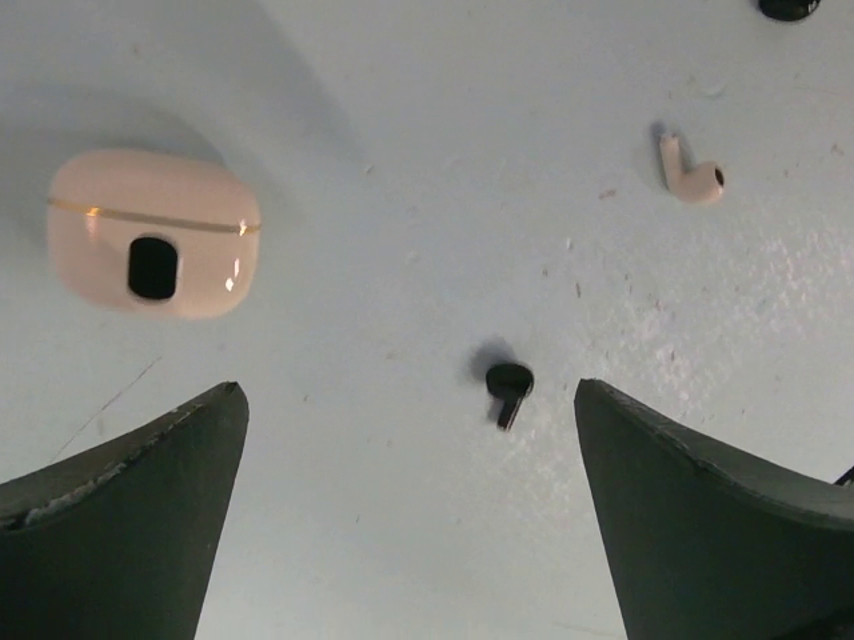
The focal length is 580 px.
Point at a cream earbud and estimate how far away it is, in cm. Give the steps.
Position in the image: (695, 186)
Opposite edges: (662, 156), (720, 197)
Apparent span = √((720 − 662)² + (197 − 156)²) = 71 px
True span ≈ 2.6 cm
Depth = focal length × true span / apparent span = 580 × 2.6 / 71 = 21.2 cm
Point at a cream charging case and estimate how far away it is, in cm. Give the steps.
Position in the image: (154, 212)
Opposite edges: (142, 311), (162, 155)
Apparent span = √((162 − 142)² + (311 − 155)²) = 157 px
True span ≈ 4.3 cm
Depth = focal length × true span / apparent span = 580 × 4.3 / 157 = 15.9 cm
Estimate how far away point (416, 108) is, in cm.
18.0
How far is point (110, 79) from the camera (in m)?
0.153
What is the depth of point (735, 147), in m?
0.220
